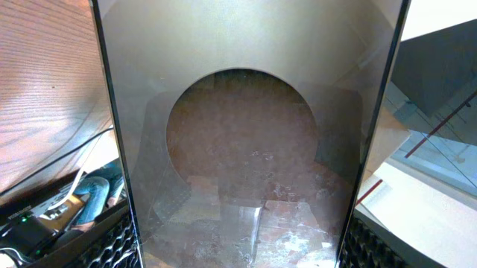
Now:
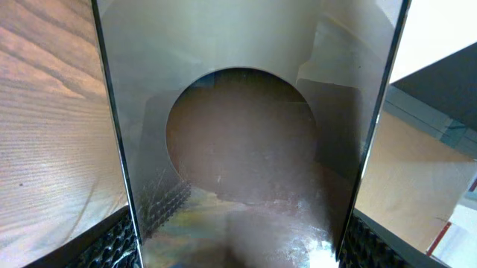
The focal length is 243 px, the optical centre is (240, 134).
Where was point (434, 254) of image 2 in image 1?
[362, 202]
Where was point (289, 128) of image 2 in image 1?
moved
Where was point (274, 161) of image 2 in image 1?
moved
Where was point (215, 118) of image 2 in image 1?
moved
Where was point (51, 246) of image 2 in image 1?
[59, 142]
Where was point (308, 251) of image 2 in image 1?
moved
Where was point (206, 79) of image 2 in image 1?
moved
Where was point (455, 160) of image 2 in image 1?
[394, 127]
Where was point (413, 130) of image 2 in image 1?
hidden
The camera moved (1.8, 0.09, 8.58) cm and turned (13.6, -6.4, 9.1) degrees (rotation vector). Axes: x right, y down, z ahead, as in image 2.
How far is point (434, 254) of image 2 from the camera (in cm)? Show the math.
In image 1: (362, 202)
Lens distortion: small
Corrected for the turn = (362, 202) rotated by (-13.6, 6.4, -9.1) degrees = (429, 250)
Shift in x = 429 - 434 = -5 px, too small to triangulate
Estimated depth ≈ 244.7 cm
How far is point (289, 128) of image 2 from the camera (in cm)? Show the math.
In image 1: it moved, so can't triangulate
Estimated depth ≈ 7.1 cm
